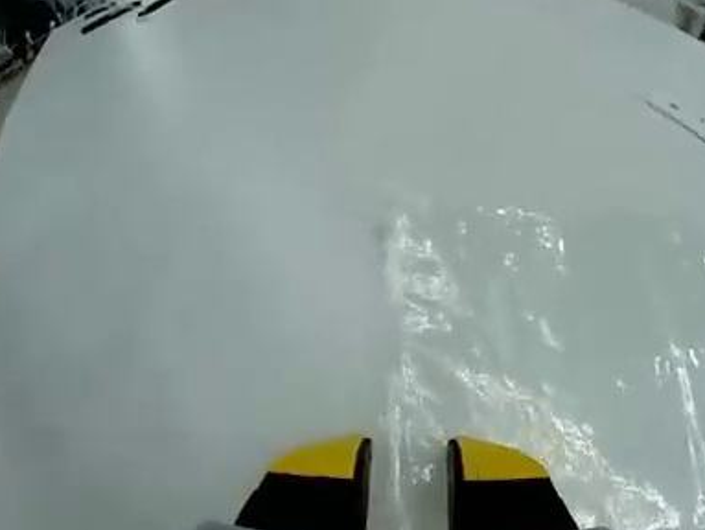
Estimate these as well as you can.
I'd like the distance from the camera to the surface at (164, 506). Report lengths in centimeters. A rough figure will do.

Approximately 12 centimeters

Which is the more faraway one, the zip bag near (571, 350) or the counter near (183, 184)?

The counter

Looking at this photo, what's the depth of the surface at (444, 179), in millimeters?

Approximately 217 millimeters

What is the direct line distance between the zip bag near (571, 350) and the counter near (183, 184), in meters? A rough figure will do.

Approximately 0.24 meters

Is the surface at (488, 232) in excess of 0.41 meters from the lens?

No

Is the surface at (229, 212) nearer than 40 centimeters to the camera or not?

Yes

